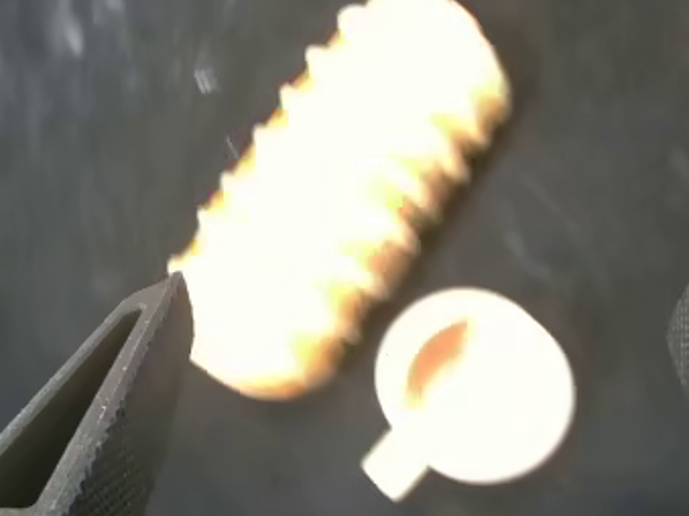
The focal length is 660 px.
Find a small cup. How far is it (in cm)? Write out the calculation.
Pixel: (472, 389)
Opposite edges: (446, 291), (478, 484)
Size in pixels = √((478 − 446)² + (484 − 291)²) = 196 px
Real size ≈ 6.1 cm
Depth = focal length × real size ÷ size in pixels = 660 × 6.1 ÷ 196 = 20.5 cm
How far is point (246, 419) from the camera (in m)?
0.256
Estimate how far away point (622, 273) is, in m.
0.231
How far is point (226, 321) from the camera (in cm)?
23.0
